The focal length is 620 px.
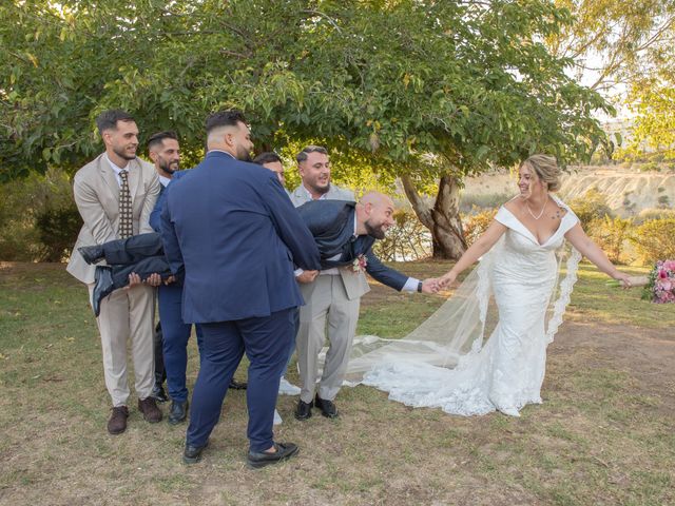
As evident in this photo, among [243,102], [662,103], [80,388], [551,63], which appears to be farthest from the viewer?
[662,103]

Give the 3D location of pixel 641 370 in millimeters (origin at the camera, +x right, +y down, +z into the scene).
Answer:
(2980, 1152, 6039)

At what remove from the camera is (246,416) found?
4.66m

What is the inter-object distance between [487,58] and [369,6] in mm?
1957

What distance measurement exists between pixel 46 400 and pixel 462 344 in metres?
3.63

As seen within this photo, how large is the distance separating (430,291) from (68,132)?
555 cm

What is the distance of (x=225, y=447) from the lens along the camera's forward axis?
4117 mm

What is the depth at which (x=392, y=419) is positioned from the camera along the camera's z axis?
4676mm

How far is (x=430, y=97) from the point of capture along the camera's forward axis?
26.5 ft

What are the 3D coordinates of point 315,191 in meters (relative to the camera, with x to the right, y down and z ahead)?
(-0.17, -0.48, 4.80)

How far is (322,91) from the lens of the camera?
7.52 metres

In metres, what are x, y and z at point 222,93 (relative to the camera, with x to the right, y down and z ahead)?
(-1.42, -1.97, 7.59)

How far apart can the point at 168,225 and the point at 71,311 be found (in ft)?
20.0

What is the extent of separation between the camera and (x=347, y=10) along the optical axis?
866cm

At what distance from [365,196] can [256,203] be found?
1.09 meters

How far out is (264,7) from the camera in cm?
838

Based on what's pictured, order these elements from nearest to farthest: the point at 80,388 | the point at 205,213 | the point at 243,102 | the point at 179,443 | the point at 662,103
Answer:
the point at 205,213 < the point at 179,443 < the point at 80,388 < the point at 243,102 < the point at 662,103

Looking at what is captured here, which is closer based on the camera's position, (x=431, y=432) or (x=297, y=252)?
(x=297, y=252)

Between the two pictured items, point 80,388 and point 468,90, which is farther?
point 468,90

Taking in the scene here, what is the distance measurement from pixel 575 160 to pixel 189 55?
556cm

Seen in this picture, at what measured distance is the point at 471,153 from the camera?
8.71 metres

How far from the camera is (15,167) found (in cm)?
999

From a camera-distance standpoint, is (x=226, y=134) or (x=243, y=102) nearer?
(x=226, y=134)
